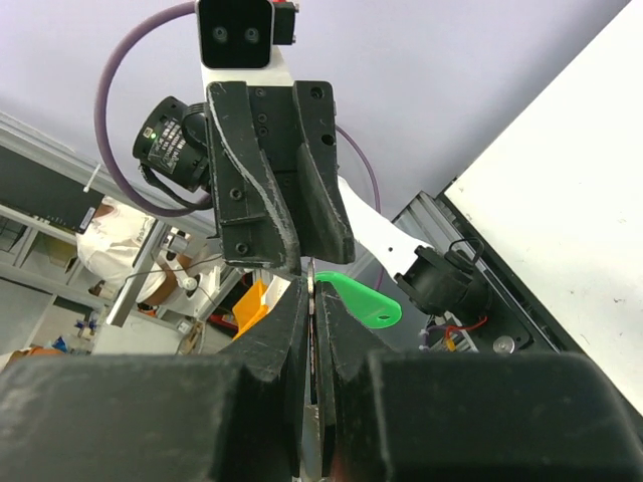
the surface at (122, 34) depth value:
54.4 centimetres
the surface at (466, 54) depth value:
65.8 centimetres
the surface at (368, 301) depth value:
16.1 centimetres
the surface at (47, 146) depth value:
60.2 centimetres
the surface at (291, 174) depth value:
22.0 centimetres
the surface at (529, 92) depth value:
71.2 centimetres
